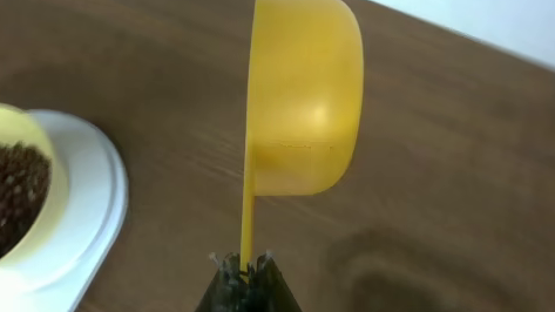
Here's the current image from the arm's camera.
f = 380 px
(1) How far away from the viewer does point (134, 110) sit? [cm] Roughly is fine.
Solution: Somewhere near 35 centimeters.
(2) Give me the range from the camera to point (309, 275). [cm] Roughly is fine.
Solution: Roughly 31 centimeters from the viewpoint.
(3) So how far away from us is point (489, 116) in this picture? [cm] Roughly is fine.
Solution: It's roughly 37 centimeters from the lens.
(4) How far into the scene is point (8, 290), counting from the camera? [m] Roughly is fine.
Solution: It's 0.26 meters away.
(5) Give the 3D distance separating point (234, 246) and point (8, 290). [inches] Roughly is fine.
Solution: Roughly 7 inches.
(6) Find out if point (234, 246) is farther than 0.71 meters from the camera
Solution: no
